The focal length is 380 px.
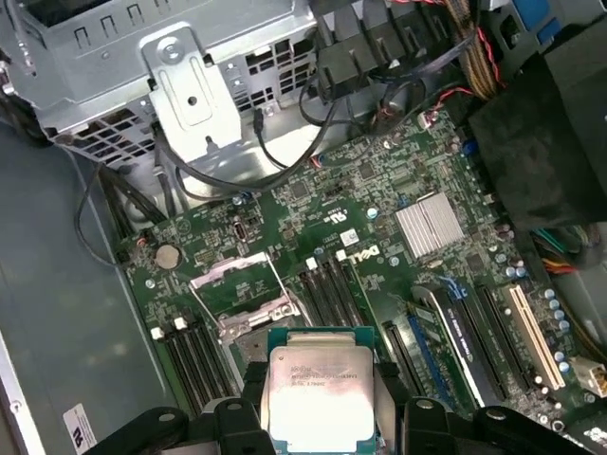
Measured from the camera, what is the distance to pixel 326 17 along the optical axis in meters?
0.242

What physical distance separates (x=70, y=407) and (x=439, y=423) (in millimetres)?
196

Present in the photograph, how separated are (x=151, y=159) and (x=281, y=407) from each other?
0.880 feet

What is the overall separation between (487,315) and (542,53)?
0.194 metres

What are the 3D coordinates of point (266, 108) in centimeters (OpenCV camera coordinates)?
(-3.1, -10.9, 33.1)

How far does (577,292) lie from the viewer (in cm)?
29.3

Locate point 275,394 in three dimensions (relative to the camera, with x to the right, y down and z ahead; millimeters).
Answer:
(-10, 62, 142)

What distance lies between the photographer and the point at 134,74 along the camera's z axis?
0.242 metres

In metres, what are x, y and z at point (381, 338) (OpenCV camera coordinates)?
(0.066, 0.087, 0.306)

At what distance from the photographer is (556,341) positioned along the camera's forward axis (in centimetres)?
30.4

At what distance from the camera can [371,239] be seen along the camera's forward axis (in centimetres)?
31.4

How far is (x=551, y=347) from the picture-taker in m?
0.303

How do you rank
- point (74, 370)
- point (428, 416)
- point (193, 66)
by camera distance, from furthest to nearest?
point (193, 66), point (74, 370), point (428, 416)

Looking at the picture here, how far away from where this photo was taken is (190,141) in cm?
23.8

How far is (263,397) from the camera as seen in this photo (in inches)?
5.04

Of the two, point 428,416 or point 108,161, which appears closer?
point 428,416

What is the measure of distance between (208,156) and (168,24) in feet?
0.296

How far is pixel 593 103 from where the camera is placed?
0.623ft

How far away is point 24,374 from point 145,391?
0.120 meters

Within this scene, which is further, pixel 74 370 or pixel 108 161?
pixel 108 161

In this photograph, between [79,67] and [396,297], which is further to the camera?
[396,297]

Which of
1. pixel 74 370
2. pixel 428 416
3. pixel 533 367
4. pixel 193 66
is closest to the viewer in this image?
pixel 428 416

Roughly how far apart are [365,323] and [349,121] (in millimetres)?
166
